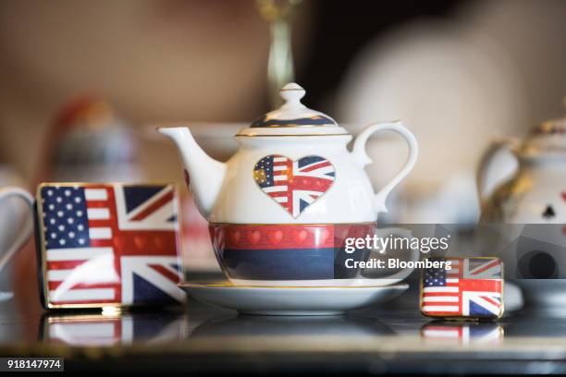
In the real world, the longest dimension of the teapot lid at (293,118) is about 7.4 cm.
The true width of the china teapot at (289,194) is 14.6 cm.
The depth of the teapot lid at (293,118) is 104.9 cm.
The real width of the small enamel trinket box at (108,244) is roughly 8.8 cm.
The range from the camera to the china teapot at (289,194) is 102.3 cm.
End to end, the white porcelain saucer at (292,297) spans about 14.4 cm.
